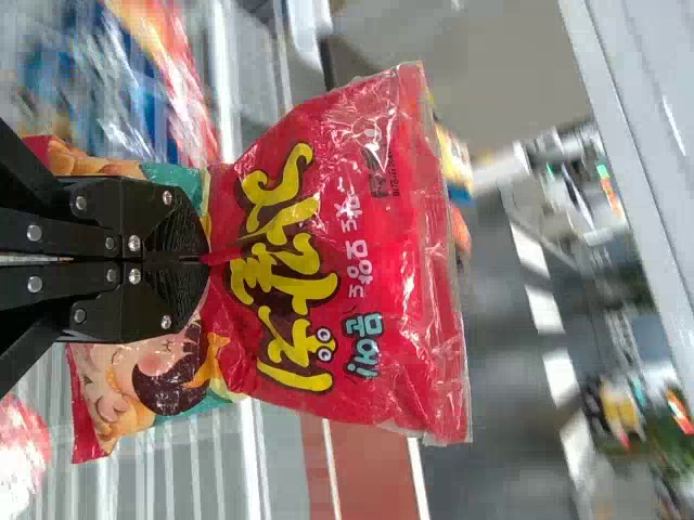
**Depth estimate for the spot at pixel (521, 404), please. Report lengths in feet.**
about 13.4 feet

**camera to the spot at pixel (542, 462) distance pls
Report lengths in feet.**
about 13.5 feet

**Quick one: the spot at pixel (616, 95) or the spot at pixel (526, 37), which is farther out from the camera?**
the spot at pixel (526, 37)

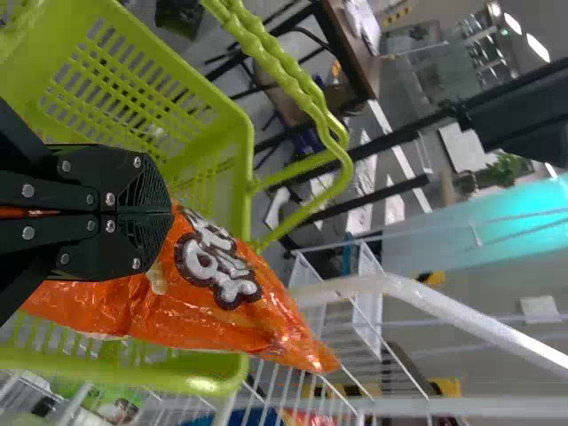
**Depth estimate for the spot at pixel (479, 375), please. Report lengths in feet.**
about 4.7 feet

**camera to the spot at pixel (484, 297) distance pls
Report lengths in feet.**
about 5.3 feet

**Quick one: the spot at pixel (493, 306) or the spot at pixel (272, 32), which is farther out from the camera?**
the spot at pixel (493, 306)

